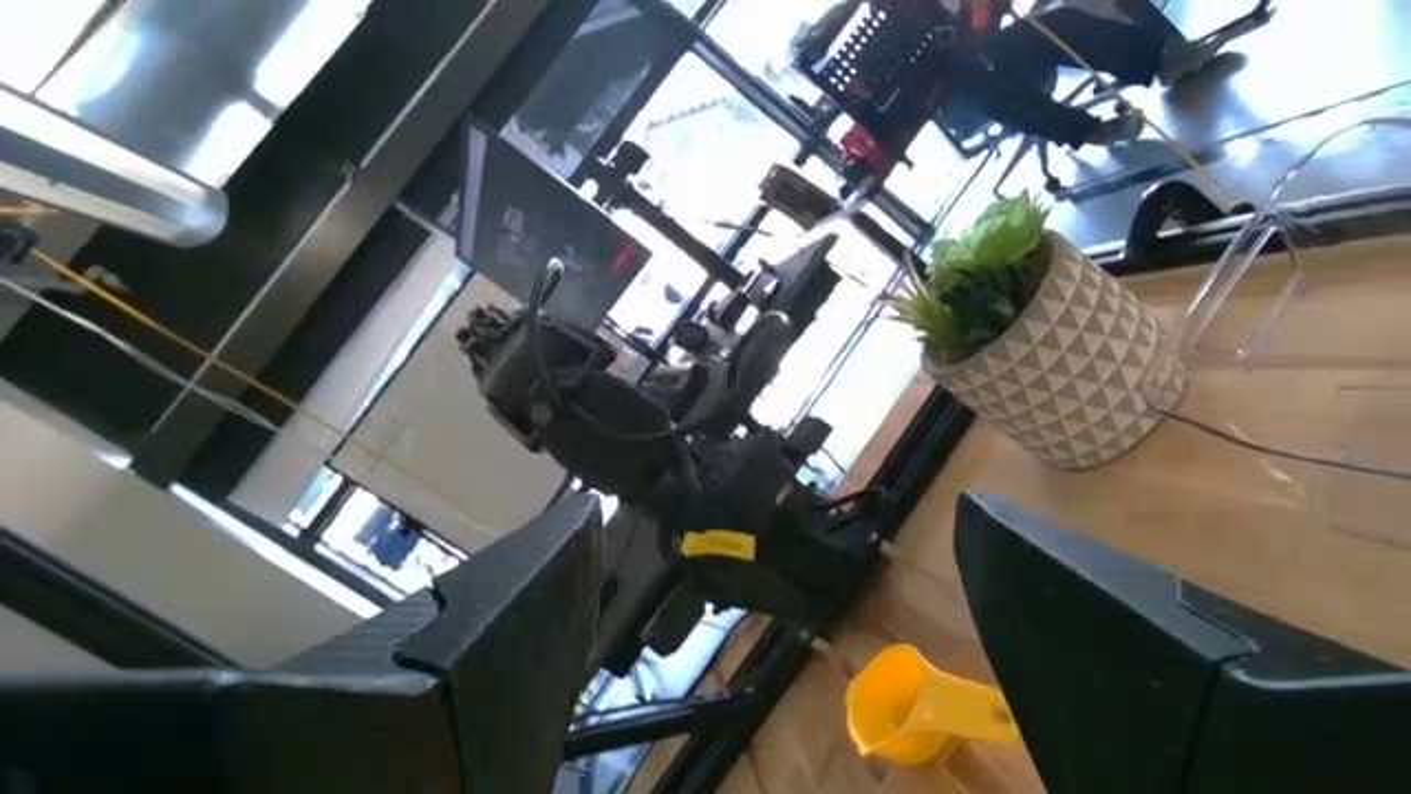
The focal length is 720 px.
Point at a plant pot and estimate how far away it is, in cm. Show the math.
Pixel: (1054, 384)
Opposite edges: (1001, 430), (1134, 297)
Apparent size = √((1134 − 1001)² + (430 − 297)²) = 188 px
True size ≈ 12.2 cm
Depth = focal length × true size ÷ apparent size = 720 × 12.2 ÷ 188 = 46.7 cm
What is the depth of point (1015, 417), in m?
0.492
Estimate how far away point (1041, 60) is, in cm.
255.1
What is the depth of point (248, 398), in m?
3.008
